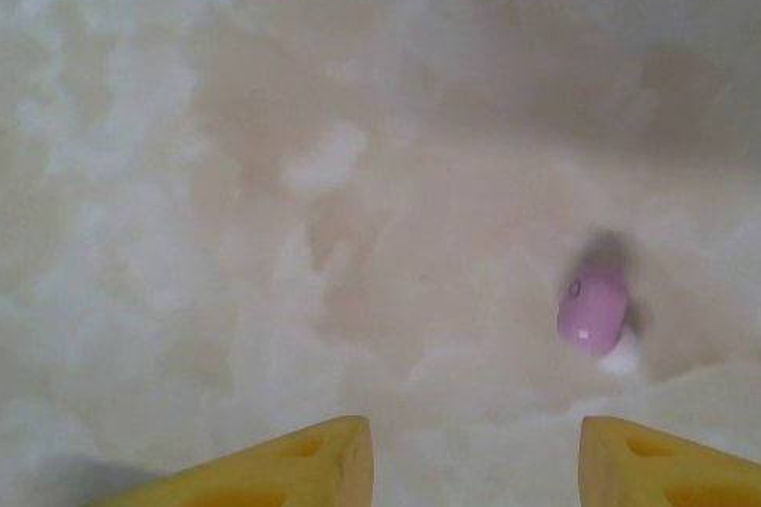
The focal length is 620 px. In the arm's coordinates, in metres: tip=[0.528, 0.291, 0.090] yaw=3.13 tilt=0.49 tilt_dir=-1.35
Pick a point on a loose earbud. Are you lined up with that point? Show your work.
Loose earbud: pixel (594, 307)
Where the gripper would land: (507, 351)
Error right in the picture ≈ 0.023 m
Error up in the picture ≈ 0.013 m
Picture right, in the arm's axes = (cos(yaw), sin(yaw)) = (cos(3.13), sin(3.13)) = (-1.000, 0.012)
Picture up, in the arm's axes = (-sin(yaw), cos(yaw)) = (-0.012, -1.000)
Move = error right × picture right + error up × picture up = 0.023 × (-1.000, 0.012) + 0.013 × (-0.012, -1.000) = (-0.023, -0.013) m
Goal = tip + move = (0.528, 0.291) + (-0.023, -0.013) = (0.505, 0.278) m
Distance to move = √((-0.023)² + (-0.013)²) = 0.026 m
Lined up (within 0.02 m)? 0.026 ≥ 0.02, so no
